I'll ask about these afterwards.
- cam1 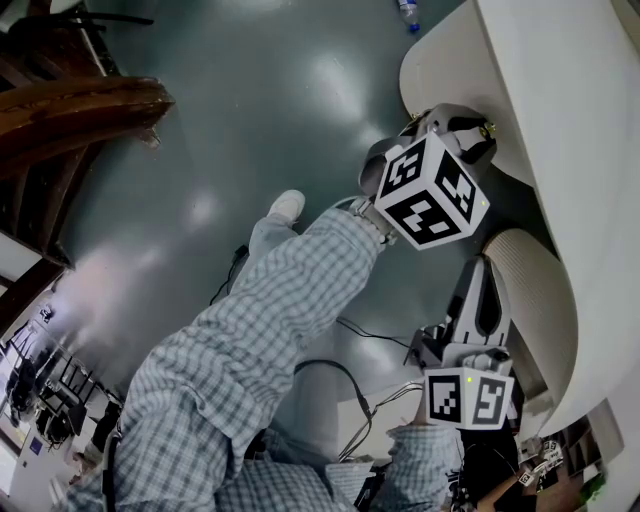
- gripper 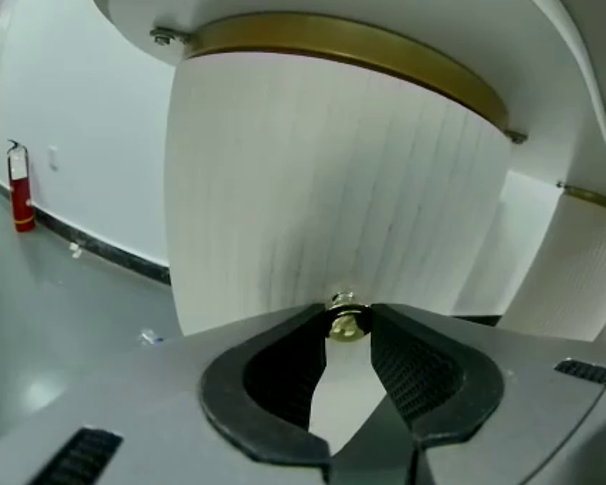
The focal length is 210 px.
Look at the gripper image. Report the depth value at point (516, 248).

631 mm

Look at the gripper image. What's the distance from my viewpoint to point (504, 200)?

561 mm

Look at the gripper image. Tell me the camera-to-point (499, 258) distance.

660 mm

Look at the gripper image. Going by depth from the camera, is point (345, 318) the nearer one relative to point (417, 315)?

No

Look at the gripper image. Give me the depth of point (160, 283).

852 mm

